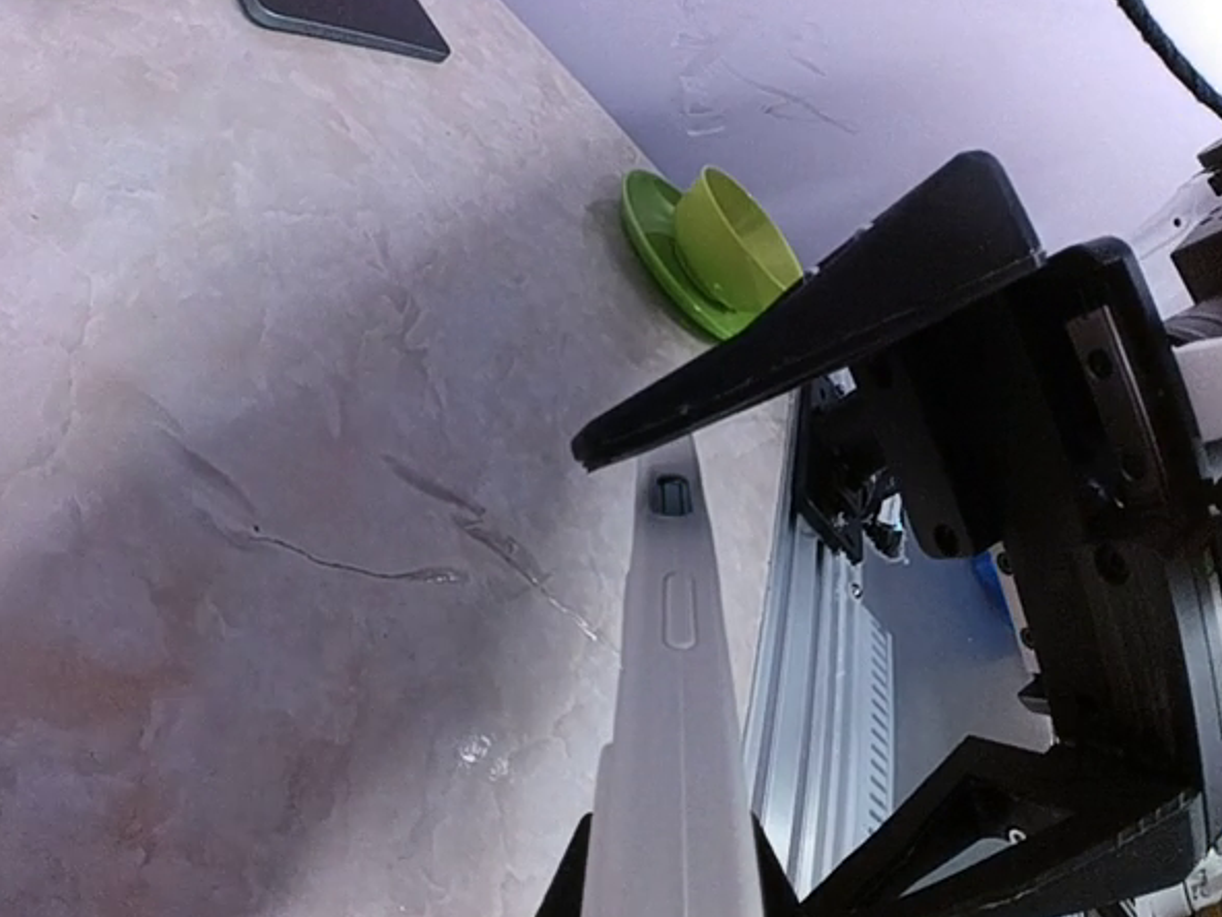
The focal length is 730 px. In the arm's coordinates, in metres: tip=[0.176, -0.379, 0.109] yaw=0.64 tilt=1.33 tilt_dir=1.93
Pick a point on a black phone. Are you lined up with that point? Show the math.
Black phone: pixel (368, 13)
Spot straight below the gripper: (352, 894)
Error right in the image ≈ -0.136 m, after correcting for the viewing angle (in raw pixels, the point is right of the landing spot)
Error up in the image ≈ 0.380 m
Image right, in the arm's axes = (cos(yaw), sin(yaw)) = (cos(0.64), sin(0.64)) = (0.802, 0.597)
Image up, in the arm's axes = (-sin(yaw), cos(yaw)) = (-0.597, 0.802)
Move = error right × image right + error up × image up = -0.136 × (0.802, 0.597) + 0.380 × (-0.597, 0.802) = (-0.336, 0.224) m
Goal = tip + move = (0.176, -0.379) + (-0.336, 0.224) = (-0.160, -0.155) m
Distance to move = √((-0.336)² + 0.224²) = 0.404 m
Lined up (within 0.02 m)? 0.404 ≥ 0.02, so no
